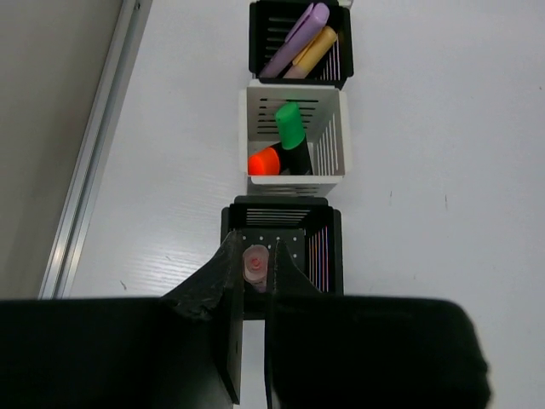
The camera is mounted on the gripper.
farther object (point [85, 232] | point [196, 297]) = point [85, 232]
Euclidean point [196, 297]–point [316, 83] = 8.9 inches
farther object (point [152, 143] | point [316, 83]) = point [152, 143]
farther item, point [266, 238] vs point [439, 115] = point [439, 115]
